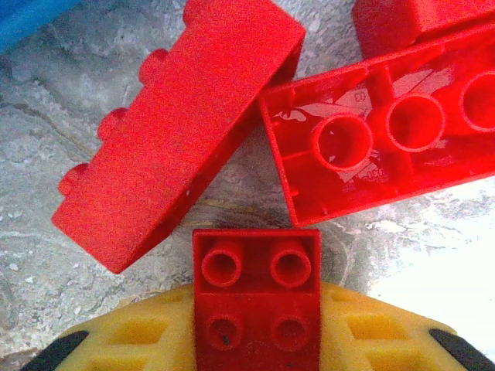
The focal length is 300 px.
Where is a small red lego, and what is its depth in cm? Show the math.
Pixel: (255, 297)
Edges: (194, 299), (320, 299)
Apparent size = 320 - 194 = 126 px
Real size ≈ 3.0 cm
Depth = focal length * real size / apparent size = 300 * 3.0 / 126 = 7.1 cm
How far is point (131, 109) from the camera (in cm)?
6.1
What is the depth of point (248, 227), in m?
0.093
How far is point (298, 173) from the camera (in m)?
0.081
